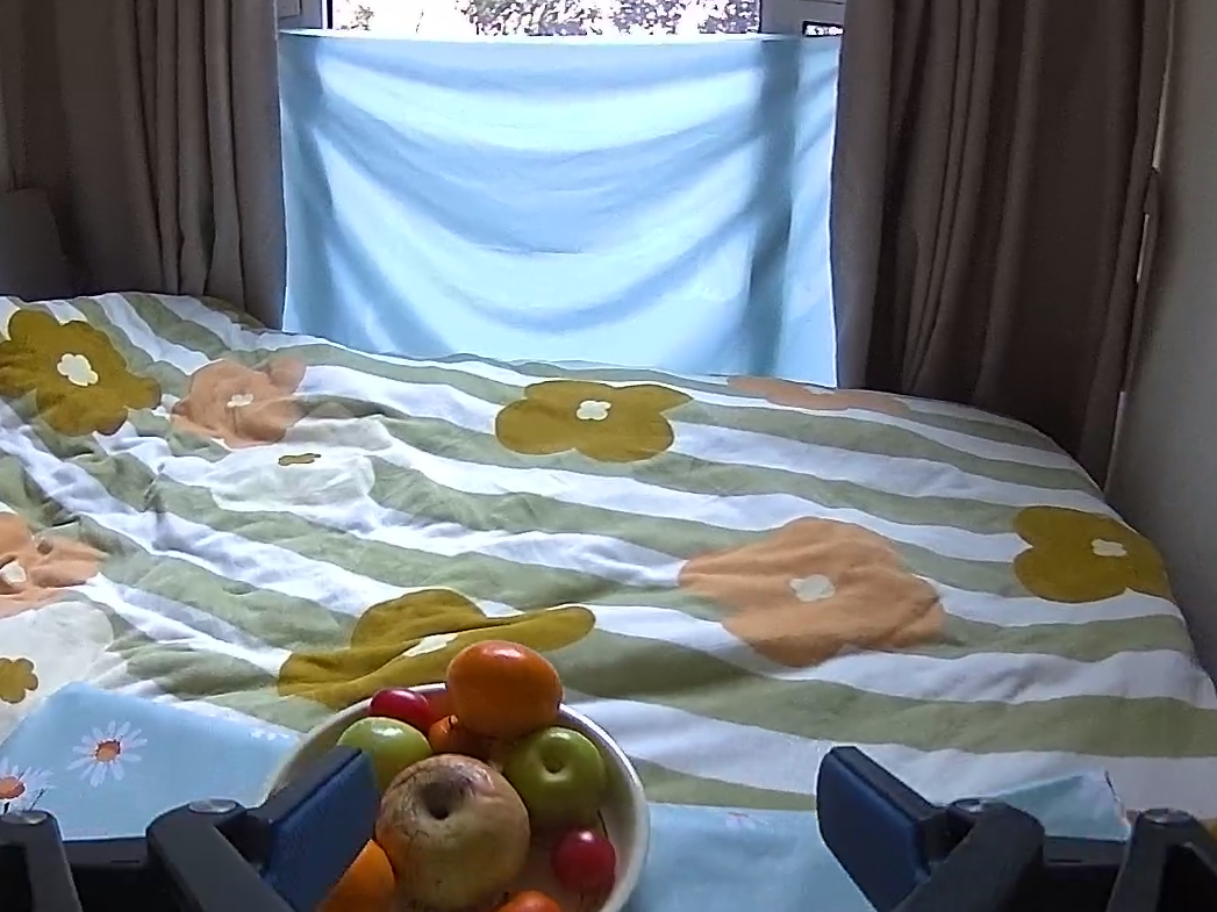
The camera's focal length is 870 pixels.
relative to the light blue daisy-print cloth at pixel (742, 903), is the orange at pixel (503, 687) left or right in the picture?

left

Quick check: is the orange at pixel (503, 687) less than 3.8 centimetres wide?

Nope.

Along the camera's axes, how far is it from the orange at pixel (503, 687) to the white bowl at pixel (625, 808) in each of left/right, up/down and forward/back? Measure in cm.

right: 6.0, down: 5.8, back: 1.4

To land on the orange at pixel (503, 687), should the light blue daisy-print cloth at pixel (742, 903) move up or down on screen?

up

